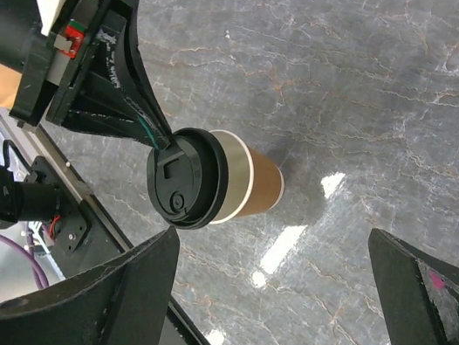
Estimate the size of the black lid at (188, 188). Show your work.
True span ≈ 8.5 cm
Edge pixels: (188, 128), (188, 229)
Span in the image = 229 - 128 = 101 px
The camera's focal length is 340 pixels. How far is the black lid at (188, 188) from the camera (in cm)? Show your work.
Depth = focal length · true span / span in the image = 340 · 8.5 / 101 = 28.6 cm
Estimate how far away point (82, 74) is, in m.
0.200
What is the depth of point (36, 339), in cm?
6.2
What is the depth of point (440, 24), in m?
0.328
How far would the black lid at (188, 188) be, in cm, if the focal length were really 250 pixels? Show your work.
Depth = focal length · true span / span in the image = 250 · 8.5 / 101 = 21.0 cm
